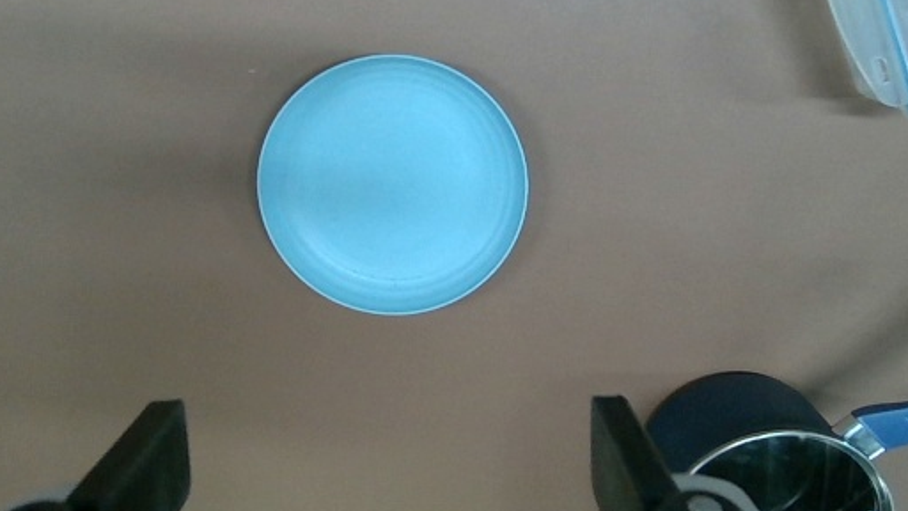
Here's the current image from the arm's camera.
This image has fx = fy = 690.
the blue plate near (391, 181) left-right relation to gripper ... Left.
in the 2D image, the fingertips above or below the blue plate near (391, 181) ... Below.
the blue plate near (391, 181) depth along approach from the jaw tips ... 362 millimeters.
